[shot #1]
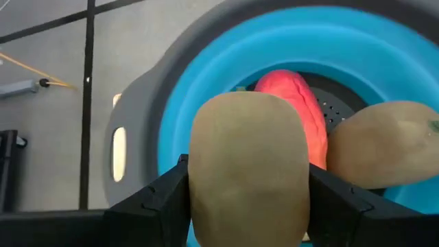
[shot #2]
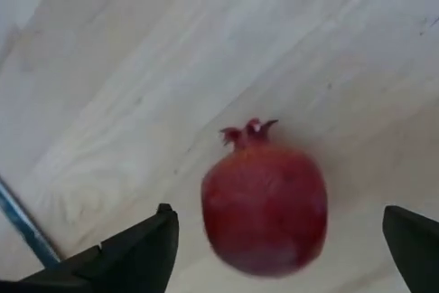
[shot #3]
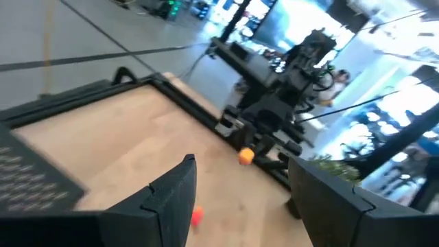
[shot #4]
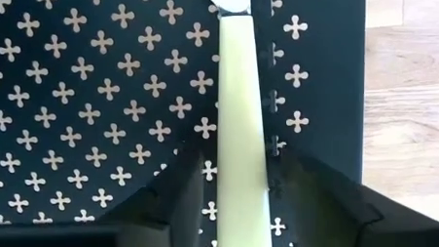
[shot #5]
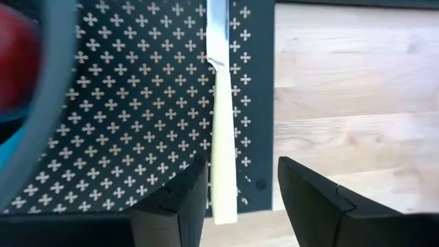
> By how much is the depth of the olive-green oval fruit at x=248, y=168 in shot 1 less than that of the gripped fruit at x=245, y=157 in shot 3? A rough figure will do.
340 millimeters
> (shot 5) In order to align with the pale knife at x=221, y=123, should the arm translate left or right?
left
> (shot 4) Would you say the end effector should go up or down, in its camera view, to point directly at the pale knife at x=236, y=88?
up
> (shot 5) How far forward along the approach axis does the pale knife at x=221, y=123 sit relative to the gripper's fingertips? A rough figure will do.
54 millimeters
